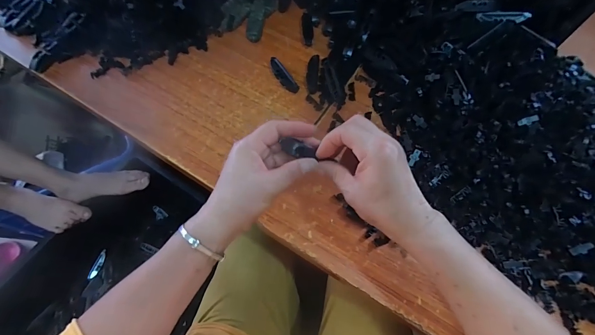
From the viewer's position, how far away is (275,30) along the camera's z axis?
584 millimetres

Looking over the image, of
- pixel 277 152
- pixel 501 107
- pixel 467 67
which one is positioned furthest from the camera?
pixel 467 67

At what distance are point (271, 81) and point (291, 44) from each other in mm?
98

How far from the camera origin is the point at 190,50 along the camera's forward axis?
545 millimetres

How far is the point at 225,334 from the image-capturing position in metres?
0.45

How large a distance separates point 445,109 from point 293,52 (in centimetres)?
28.0

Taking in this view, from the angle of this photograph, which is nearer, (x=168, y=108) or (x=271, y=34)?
(x=168, y=108)

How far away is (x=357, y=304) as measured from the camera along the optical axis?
471mm

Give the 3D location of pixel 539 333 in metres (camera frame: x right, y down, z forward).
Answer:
(0.191, 0.131, 0.238)

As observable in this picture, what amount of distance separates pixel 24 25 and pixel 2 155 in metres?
0.25

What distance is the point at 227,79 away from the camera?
51.9cm

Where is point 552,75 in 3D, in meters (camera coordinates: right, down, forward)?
(0.377, -0.136, 0.446)

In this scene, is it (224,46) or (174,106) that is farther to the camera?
(224,46)

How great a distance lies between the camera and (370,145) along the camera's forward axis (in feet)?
0.90

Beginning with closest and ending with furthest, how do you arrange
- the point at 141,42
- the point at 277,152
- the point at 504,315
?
the point at 504,315 < the point at 277,152 < the point at 141,42

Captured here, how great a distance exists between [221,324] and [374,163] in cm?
35.4

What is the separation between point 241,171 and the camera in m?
0.30

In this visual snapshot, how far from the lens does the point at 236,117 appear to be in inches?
19.10

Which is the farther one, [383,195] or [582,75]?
[582,75]

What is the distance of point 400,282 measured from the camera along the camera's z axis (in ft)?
1.27

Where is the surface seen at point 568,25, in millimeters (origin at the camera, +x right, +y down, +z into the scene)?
(445, -234, 495)

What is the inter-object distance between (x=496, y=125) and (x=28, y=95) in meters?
1.26

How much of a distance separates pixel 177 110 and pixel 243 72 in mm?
131
